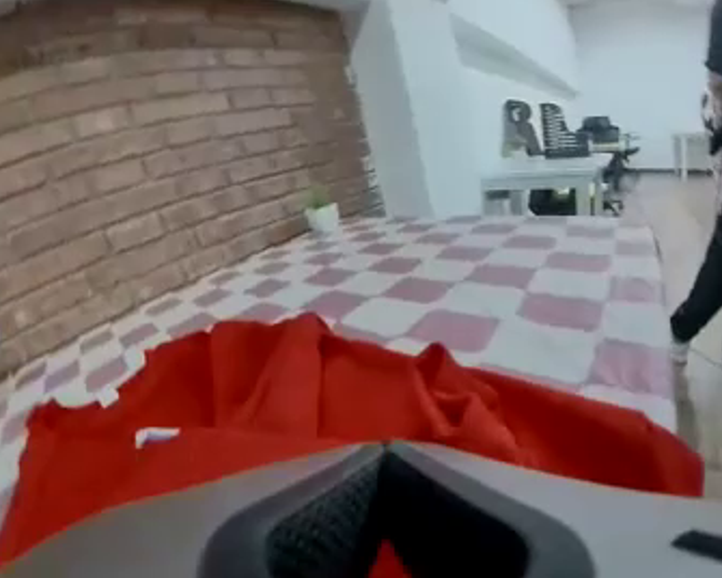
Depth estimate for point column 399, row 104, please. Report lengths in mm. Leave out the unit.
941
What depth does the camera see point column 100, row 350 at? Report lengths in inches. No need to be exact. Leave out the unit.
18
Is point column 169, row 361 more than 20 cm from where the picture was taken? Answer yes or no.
Yes.
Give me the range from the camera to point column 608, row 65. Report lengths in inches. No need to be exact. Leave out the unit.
138
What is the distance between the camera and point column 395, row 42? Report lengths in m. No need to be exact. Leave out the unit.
0.85
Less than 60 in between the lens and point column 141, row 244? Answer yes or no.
Yes.
